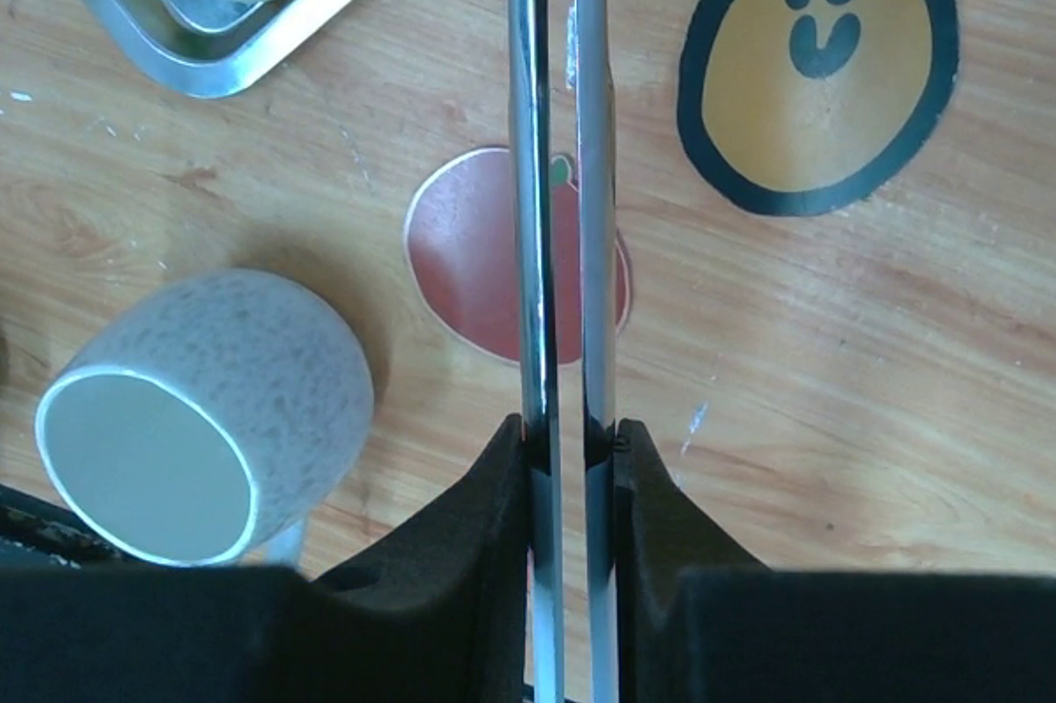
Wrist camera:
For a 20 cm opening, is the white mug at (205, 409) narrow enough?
Yes.

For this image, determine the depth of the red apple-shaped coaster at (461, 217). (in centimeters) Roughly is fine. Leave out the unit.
28

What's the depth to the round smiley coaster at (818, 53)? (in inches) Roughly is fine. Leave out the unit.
9

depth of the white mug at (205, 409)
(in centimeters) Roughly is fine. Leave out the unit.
23

